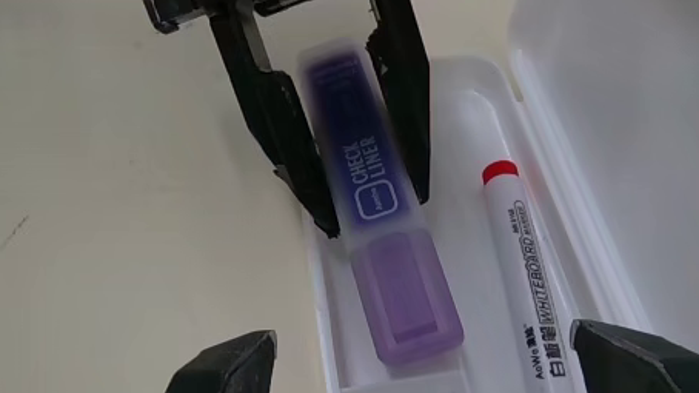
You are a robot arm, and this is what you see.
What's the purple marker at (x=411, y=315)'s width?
Roughly 2.4 centimeters.
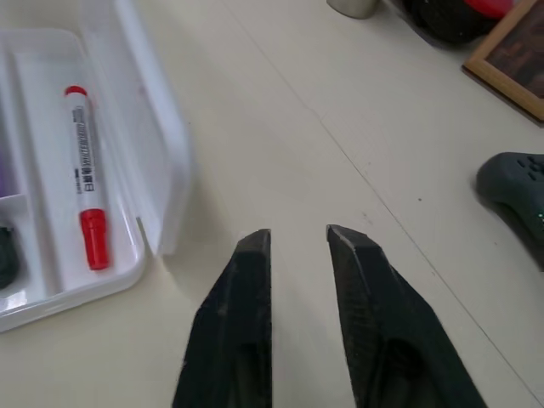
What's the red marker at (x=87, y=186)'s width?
Roughly 1.1 centimeters.
